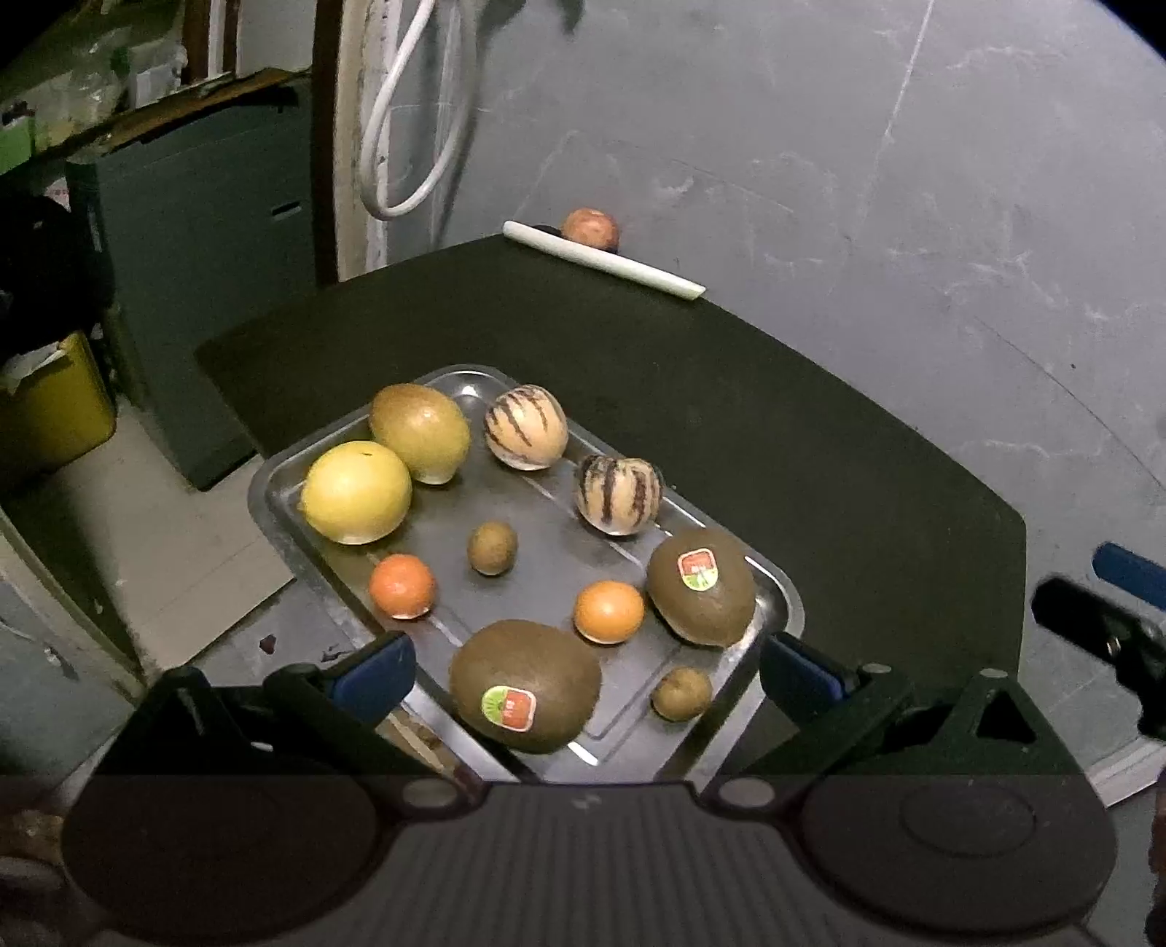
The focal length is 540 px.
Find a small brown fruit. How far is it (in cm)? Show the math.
Pixel: (492, 548)
Edge pixels: (492, 521), (492, 577)
Apparent size = 577 - 521 = 56 px
Actual size: about 3.0 cm
Distance = focal length * actual size / apparent size = 540 * 3.0 / 56 = 28.9 cm
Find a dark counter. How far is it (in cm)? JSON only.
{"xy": [802, 437], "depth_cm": 43.8}
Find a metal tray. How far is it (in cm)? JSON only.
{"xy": [783, 594], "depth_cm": 30.4}
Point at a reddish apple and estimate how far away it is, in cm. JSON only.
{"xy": [591, 228], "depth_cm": 56.1}
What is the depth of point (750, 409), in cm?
44.8
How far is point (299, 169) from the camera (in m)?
0.832
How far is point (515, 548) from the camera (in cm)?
29.0
